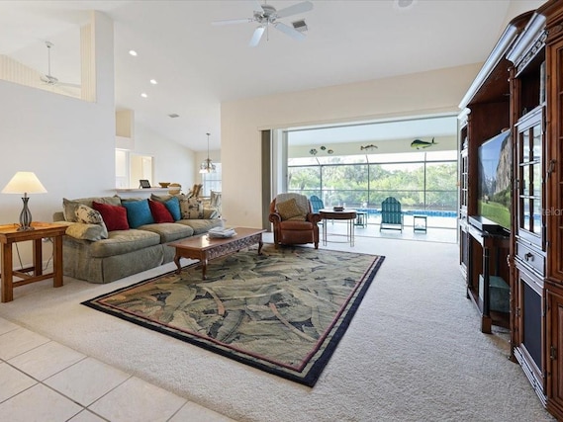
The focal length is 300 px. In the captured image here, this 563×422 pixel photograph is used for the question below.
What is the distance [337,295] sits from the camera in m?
3.04

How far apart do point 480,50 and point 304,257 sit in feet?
13.9

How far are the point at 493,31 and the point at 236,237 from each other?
465 cm

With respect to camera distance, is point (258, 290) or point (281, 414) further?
point (258, 290)

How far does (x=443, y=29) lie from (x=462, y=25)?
0.75 feet

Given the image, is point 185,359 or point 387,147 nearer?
point 185,359

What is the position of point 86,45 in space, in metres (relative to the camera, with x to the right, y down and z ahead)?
(-3.22, -2.72, 4.80)

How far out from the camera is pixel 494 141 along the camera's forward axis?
2.61 metres

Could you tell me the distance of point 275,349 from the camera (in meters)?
2.04

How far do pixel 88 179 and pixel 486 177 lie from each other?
5.24 metres

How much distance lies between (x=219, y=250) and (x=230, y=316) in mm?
1223

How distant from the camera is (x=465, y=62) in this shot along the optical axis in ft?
16.8

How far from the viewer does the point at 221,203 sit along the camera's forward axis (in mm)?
7802

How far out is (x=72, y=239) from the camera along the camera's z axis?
11.4 ft

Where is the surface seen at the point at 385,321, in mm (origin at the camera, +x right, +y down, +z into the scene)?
(843, 905, 2484)

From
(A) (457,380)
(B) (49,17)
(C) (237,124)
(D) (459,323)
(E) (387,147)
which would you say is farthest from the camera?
(E) (387,147)

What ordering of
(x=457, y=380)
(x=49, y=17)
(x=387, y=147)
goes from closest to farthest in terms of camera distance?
(x=457, y=380)
(x=49, y=17)
(x=387, y=147)

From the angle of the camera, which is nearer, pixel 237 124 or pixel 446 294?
pixel 446 294

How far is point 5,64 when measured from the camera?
644 cm

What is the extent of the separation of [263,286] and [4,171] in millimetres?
3580

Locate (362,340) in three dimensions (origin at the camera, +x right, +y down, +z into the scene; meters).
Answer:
(0.58, 0.93, 2.18)

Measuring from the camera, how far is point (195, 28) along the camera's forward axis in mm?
4792

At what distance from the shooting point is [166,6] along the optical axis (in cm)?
443
